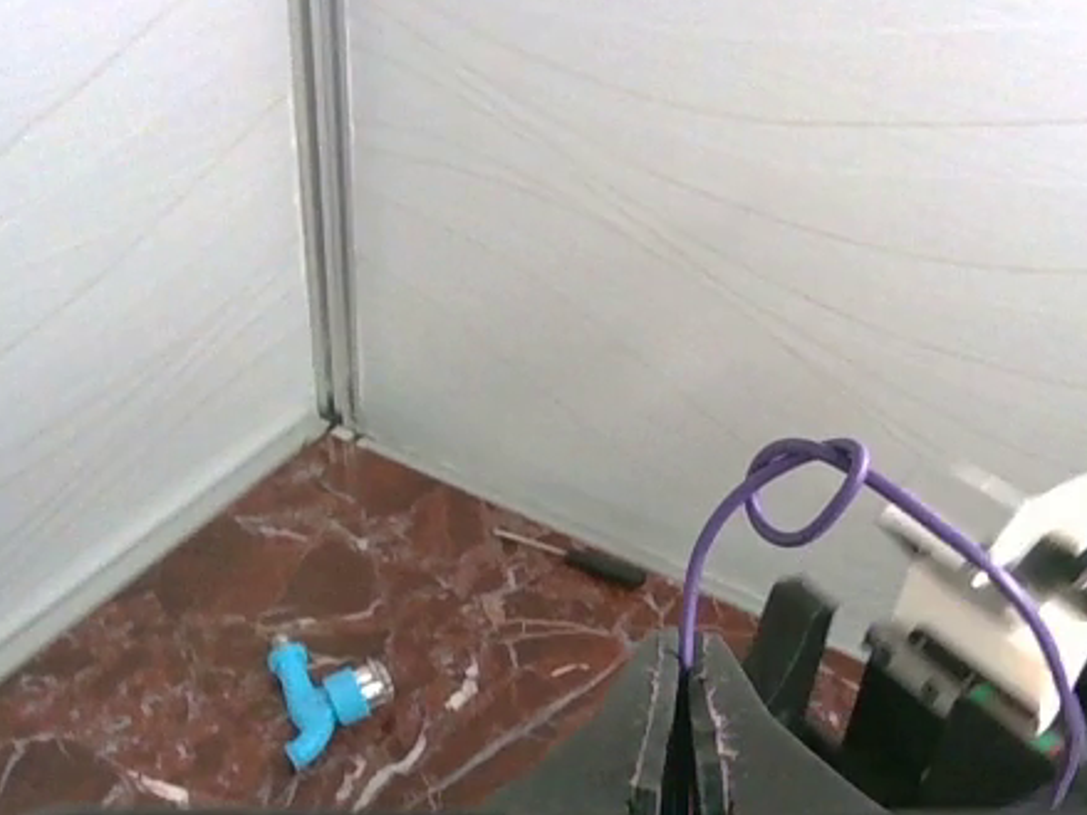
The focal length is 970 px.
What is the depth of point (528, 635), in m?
0.793
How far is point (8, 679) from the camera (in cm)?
67.7
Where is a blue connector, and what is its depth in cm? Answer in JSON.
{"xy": [345, 697], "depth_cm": 68.3}
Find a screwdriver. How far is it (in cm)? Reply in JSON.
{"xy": [602, 566], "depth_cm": 85.2}
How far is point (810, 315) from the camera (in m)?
0.743
